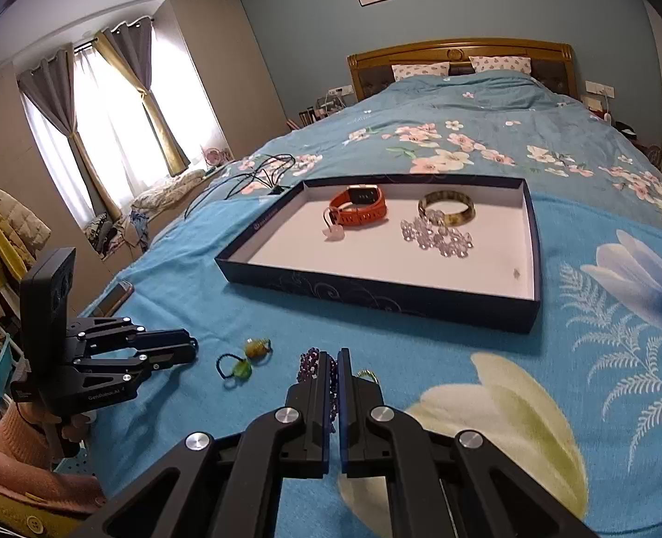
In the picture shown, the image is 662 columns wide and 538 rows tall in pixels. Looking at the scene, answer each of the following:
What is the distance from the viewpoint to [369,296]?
0.205 metres

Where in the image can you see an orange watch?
[359,204]

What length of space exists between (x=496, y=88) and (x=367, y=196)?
1631 millimetres

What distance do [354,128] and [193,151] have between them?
203.1 centimetres

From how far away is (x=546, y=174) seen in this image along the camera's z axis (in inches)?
17.66

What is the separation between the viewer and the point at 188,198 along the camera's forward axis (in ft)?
6.818

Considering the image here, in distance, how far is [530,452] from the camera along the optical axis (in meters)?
0.097

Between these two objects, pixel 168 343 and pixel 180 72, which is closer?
pixel 168 343

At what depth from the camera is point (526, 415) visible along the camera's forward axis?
114mm

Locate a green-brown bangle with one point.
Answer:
(444,208)

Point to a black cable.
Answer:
(254,172)

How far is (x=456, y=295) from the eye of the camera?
0.539ft

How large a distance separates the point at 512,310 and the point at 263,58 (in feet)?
10.648

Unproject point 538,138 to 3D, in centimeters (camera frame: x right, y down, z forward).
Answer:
(66.4, -43.7, 67.0)

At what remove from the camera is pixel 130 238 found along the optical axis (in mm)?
1722

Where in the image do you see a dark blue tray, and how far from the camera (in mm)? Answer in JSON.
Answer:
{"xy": [375, 294], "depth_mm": 200}

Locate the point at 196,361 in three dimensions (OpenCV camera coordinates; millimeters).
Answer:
(-119, 80, 223)

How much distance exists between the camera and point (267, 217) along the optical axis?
35.4cm

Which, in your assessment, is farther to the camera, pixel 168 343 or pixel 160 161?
pixel 160 161

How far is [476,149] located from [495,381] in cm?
62.6

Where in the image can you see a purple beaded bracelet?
(310, 363)

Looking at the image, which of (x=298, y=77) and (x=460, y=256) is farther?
(x=298, y=77)
